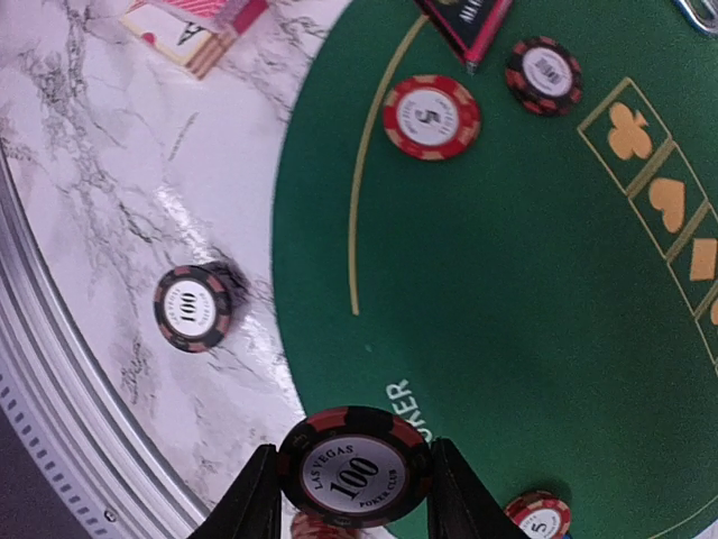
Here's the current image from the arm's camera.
Operator: How far back from the lens is point (100, 126) in cm? Round it. Format: JSON
Robot: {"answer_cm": 18}
Operator: What's the spatial distance between point (93, 27) and point (137, 161) in cm? Round it. Format: JSON
Robot: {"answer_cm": 11}
Operator: How far away from the viewer does point (673, 371) sit in cm? Round it. Format: JSON
Robot: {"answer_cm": 17}
Operator: Point (568, 289) is less than 7 cm from camera, true? Format: JSON
Robot: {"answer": false}
Operator: Guess how far point (412, 57) is from the lens. Measure in cm. Round it. Format: JSON
Robot: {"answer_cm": 17}
Operator: Is distance camera to point (47, 389) smaller than 11 cm? Format: JSON
Robot: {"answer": false}
Operator: Depth estimate for point (93, 27), please. Measure in cm. Round it. Format: JSON
Robot: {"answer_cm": 18}
